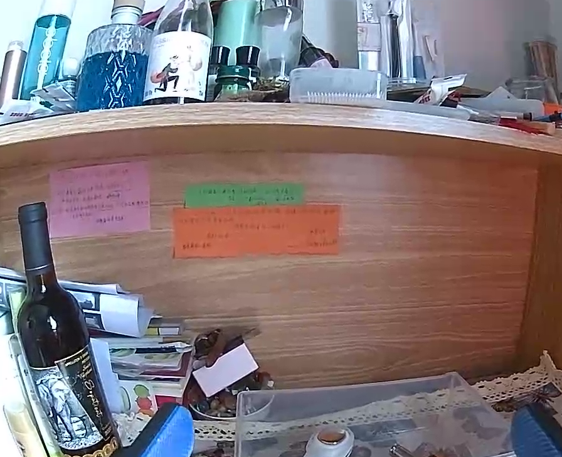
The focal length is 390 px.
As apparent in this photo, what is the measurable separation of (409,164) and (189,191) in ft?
0.923

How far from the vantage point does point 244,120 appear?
0.821ft

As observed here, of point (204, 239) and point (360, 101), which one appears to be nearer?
point (360, 101)

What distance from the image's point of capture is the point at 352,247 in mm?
494

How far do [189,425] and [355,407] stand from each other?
363 millimetres

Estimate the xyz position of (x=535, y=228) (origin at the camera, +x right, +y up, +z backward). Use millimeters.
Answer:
(391, 14, -507)

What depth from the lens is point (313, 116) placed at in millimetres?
253

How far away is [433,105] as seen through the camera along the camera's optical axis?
0.269 m

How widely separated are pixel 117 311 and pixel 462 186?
1.507 feet

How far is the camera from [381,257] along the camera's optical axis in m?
0.499

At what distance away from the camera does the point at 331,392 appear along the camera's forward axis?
0.390m

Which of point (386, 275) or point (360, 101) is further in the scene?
point (386, 275)

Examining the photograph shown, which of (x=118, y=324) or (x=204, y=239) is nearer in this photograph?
(x=118, y=324)

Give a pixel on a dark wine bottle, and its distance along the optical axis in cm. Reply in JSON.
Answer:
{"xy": [59, 355], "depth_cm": 27.9}

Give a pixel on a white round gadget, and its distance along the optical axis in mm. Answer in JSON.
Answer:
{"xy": [328, 446], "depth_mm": 333}

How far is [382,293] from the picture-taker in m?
0.505

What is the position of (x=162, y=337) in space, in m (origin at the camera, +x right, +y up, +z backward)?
(-0.135, -0.114, -0.401)

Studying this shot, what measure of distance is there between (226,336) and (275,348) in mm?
83

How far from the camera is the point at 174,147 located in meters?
0.389
